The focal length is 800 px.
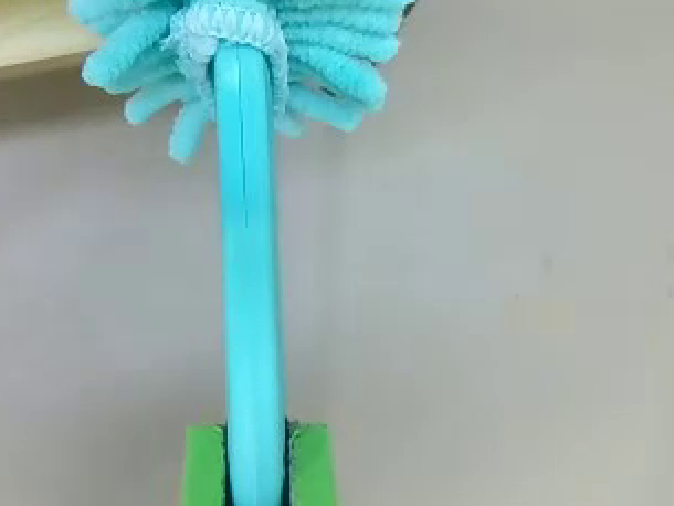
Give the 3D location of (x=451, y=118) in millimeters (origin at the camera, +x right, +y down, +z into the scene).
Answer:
(64, -73, 435)

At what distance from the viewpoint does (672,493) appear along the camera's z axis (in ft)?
1.468

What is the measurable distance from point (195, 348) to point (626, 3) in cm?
32.4

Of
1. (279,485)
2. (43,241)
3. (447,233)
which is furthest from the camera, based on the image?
(447,233)

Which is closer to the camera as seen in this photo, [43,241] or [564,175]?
[43,241]

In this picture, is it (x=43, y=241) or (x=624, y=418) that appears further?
(x=624, y=418)

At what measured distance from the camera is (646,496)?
0.445 m

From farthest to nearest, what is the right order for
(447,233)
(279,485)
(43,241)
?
(447,233) > (43,241) > (279,485)

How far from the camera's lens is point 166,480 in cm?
40.8

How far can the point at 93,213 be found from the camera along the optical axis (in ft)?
1.336

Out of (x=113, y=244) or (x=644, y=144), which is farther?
(x=644, y=144)

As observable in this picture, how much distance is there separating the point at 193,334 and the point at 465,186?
6.54 inches

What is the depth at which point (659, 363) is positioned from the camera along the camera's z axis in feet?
1.467

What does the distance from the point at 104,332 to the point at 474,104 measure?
235 mm

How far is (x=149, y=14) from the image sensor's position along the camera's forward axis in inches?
5.03

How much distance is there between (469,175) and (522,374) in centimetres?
11.3

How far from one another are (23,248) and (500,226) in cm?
25.8

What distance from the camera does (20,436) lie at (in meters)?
0.398

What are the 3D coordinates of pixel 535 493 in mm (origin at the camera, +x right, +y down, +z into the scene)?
(115, 136, 435)

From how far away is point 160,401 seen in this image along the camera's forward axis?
409 millimetres

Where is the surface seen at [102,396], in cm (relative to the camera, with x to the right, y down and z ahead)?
(-12.2, 7.6, 40.4)

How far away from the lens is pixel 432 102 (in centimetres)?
43.4

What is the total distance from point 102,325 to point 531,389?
23.6 cm
